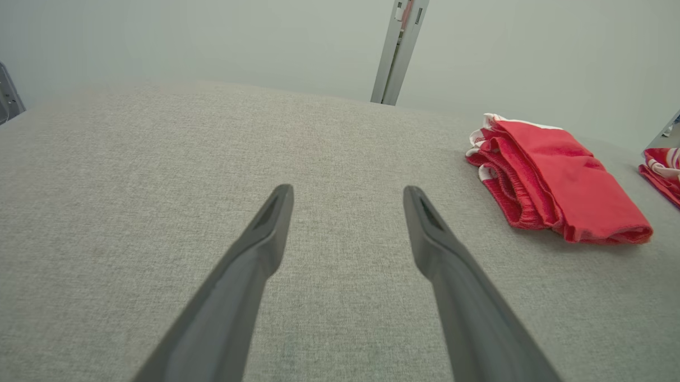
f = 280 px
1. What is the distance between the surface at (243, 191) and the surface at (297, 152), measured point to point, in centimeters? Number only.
7.7
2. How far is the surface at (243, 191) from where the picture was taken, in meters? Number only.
0.232
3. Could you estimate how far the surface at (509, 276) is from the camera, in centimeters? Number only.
21.6
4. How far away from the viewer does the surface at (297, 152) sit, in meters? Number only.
0.286
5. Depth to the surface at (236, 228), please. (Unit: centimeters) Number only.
20.4
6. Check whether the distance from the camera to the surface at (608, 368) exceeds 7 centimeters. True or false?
true
